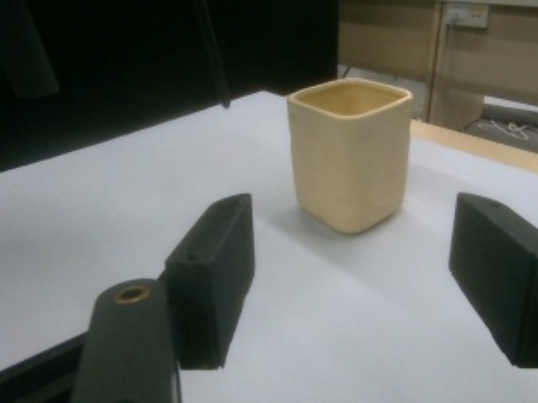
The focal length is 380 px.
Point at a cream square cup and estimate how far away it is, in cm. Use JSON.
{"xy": [358, 165], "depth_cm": 28.3}
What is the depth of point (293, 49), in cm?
112.1
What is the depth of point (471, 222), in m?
0.093
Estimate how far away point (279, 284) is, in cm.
28.1
